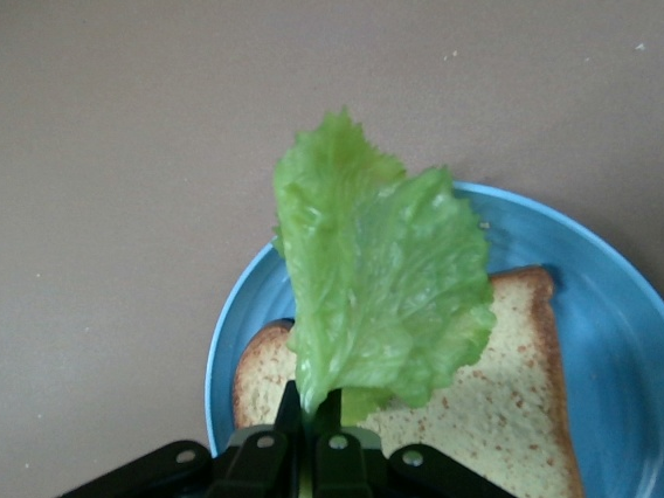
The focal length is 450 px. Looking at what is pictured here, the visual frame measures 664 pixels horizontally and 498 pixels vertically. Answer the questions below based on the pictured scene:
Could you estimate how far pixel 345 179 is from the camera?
0.459 ft

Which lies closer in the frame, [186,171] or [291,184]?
[291,184]

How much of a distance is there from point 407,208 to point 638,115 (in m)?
0.110

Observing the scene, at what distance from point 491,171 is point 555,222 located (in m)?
0.038

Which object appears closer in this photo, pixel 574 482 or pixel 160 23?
pixel 574 482

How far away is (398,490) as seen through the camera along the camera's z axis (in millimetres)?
106

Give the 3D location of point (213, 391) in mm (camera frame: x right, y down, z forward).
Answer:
(-57, 69, 221)

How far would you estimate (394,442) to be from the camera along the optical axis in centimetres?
18.6

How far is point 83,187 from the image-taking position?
26.4cm

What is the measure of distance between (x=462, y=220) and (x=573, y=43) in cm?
9.9

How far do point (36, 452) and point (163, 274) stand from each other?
0.502ft

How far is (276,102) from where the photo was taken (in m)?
0.222

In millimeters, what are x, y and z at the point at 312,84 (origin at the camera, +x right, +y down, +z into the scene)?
(-9, -79, 216)

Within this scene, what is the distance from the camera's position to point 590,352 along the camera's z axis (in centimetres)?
17.5

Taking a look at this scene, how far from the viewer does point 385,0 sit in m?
0.202

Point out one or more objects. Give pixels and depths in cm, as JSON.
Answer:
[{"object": "crinkly green lettuce leaf", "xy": [377, 278], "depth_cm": 14.0}, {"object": "blue plate", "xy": [622, 291], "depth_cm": 16.2}]

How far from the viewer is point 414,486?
102 millimetres

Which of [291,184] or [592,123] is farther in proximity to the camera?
[592,123]
